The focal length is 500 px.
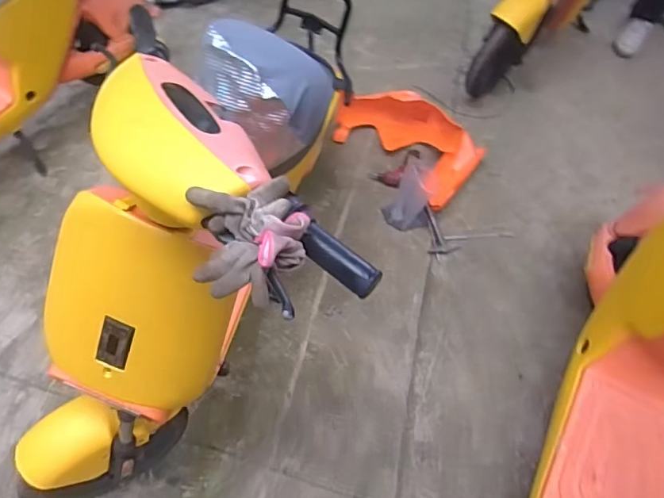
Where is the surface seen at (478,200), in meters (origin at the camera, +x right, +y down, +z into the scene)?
(0.511, -0.171, 1.766)

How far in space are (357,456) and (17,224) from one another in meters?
1.347

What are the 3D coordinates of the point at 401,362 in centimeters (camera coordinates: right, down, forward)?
(20.1, 33.0, 145.3)

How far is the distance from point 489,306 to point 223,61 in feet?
3.586

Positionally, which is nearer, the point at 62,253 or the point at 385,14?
the point at 62,253

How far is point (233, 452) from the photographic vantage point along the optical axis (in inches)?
51.47

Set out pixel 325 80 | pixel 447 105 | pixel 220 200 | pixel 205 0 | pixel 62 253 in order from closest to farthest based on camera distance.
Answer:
pixel 220 200 < pixel 62 253 < pixel 325 80 < pixel 447 105 < pixel 205 0

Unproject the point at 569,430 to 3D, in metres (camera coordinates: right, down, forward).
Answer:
(0.514, 0.395, 1.108)

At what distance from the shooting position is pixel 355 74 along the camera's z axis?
211.4 centimetres

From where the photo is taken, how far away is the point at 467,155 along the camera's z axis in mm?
1773

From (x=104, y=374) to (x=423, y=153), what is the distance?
54.83 inches

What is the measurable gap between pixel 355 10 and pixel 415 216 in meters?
1.225

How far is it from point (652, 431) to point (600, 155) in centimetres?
105.0

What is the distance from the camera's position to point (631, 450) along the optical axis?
1.083m

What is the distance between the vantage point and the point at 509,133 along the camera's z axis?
1922 millimetres

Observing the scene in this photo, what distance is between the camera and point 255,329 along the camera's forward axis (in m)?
1.518

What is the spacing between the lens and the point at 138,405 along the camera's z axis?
81.5 cm

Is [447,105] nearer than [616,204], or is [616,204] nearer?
[616,204]

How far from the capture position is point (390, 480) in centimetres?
129.0

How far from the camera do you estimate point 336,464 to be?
4.273 ft

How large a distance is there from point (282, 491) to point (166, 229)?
881mm

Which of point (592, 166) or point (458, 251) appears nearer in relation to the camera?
point (458, 251)

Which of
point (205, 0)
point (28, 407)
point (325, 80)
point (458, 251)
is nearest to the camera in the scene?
point (325, 80)
